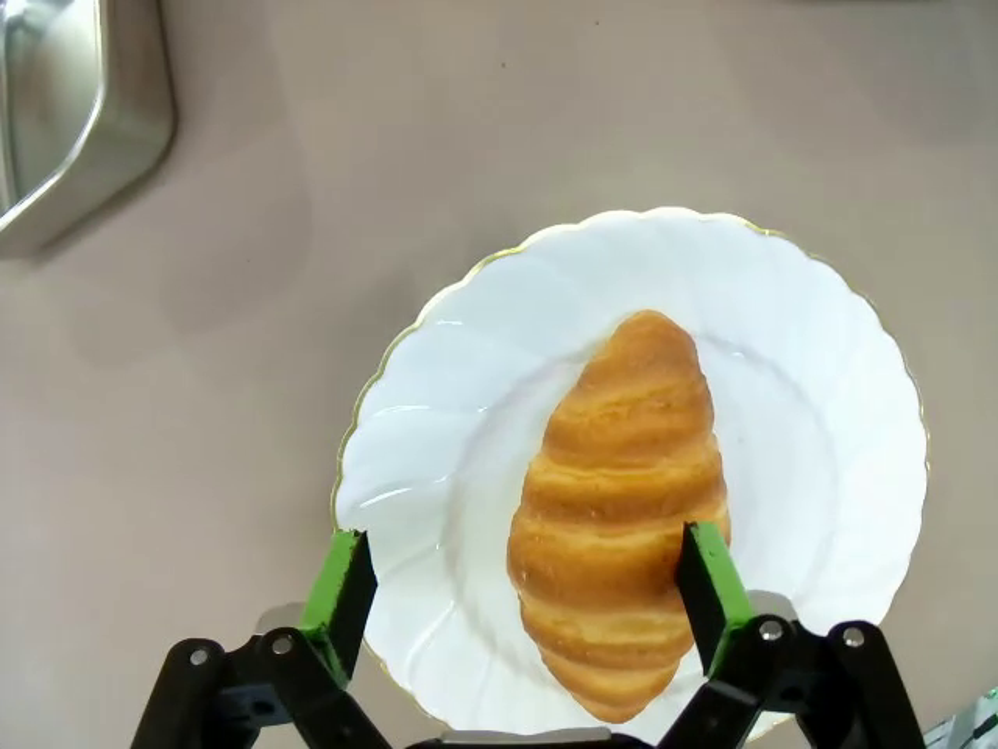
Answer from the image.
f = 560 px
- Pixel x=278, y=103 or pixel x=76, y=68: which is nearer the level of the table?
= pixel x=278, y=103
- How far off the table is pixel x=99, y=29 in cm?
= 5.4
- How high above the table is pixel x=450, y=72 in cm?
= 0.0
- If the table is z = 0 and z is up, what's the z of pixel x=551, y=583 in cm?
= 4.2
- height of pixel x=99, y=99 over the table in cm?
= 5.4
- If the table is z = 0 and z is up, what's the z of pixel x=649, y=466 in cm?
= 3.7
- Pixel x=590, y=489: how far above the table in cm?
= 3.7
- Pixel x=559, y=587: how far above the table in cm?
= 4.4
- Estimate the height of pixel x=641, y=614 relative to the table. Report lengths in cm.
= 5.0
